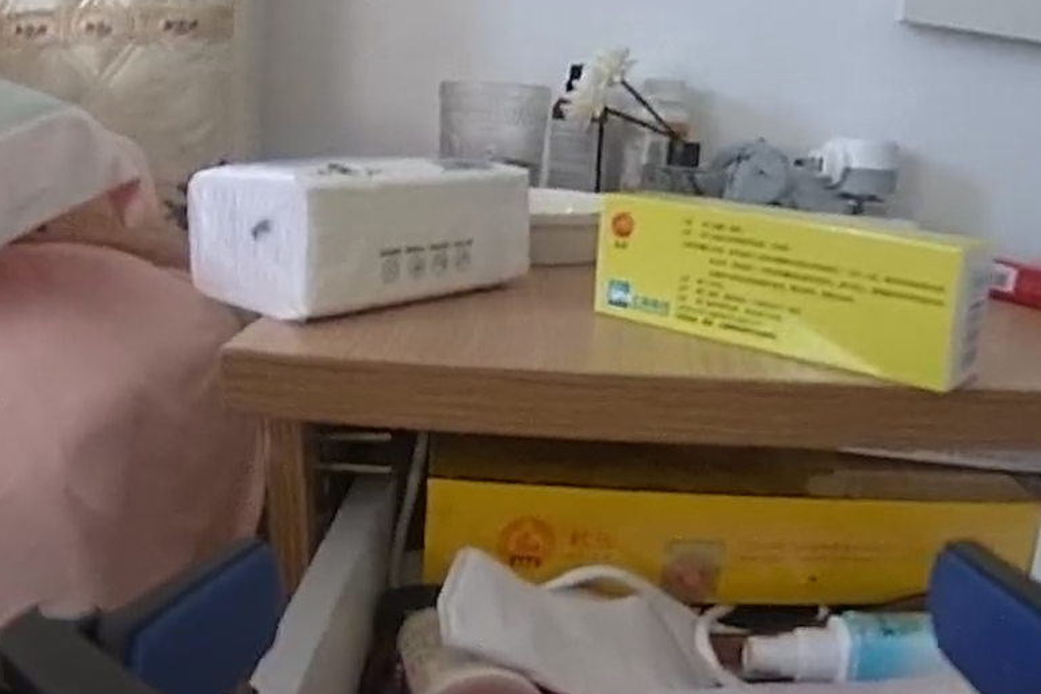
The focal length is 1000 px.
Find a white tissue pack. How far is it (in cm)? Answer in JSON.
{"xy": [311, 235], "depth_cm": 37.0}
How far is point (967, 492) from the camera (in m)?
0.42
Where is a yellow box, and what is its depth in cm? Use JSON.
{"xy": [861, 296], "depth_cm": 35.7}
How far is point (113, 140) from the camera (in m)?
0.48
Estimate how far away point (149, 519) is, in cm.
42.9
